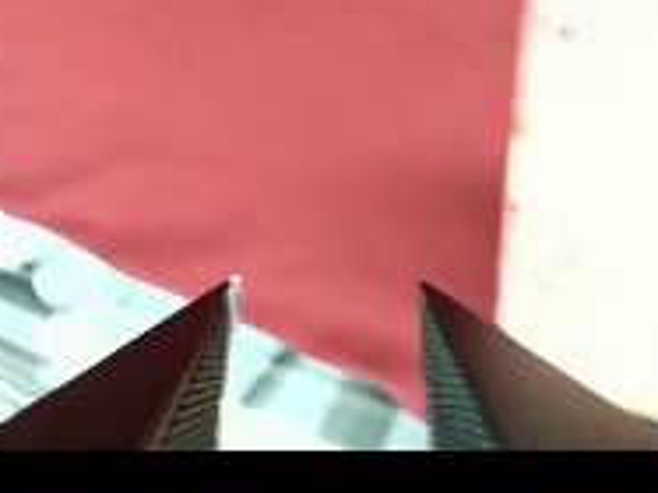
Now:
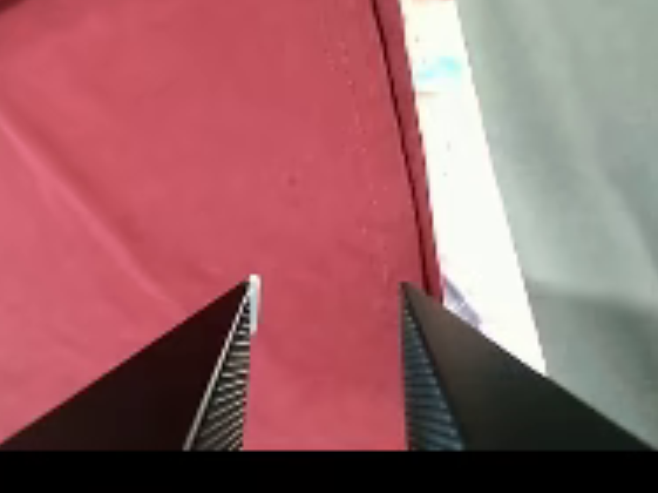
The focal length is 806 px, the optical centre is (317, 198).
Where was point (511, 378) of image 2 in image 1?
on the gripper
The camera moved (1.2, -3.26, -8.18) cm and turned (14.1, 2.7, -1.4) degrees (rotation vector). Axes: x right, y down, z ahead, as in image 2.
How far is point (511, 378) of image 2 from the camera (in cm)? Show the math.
In image 1: it moves with the camera, so can't triangulate
Depth by eye ≈ 11.9 cm
